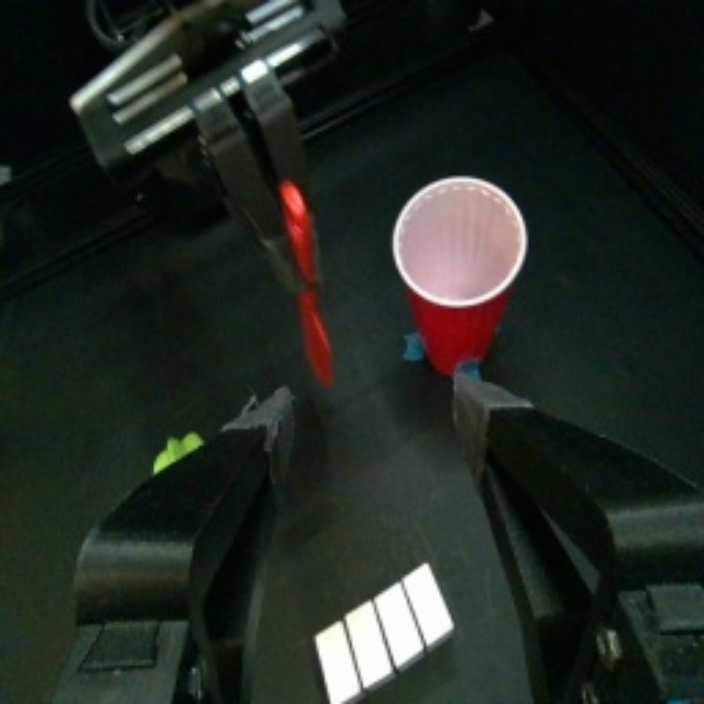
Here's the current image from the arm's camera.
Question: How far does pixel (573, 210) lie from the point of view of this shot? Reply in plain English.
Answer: Estimated at 46.1 centimetres.

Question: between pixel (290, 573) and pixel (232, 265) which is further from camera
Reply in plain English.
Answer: It's pixel (232, 265).

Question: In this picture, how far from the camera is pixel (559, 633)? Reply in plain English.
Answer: Pixel (559, 633) sits about 10.0 centimetres away.

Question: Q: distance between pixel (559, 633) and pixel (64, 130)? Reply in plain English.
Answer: Roughly 79.1 centimetres.

